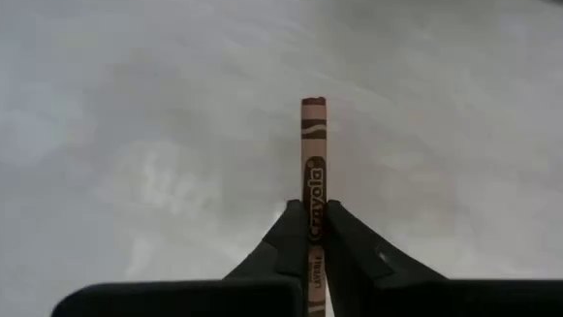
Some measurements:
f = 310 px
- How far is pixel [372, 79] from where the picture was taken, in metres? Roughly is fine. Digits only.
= 0.12
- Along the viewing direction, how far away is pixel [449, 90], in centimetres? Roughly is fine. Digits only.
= 11
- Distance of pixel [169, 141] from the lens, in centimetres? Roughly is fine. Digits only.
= 14
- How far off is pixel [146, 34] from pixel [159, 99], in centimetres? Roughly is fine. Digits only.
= 3
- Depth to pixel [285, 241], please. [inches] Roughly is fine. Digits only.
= 3
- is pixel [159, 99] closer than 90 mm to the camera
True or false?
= False
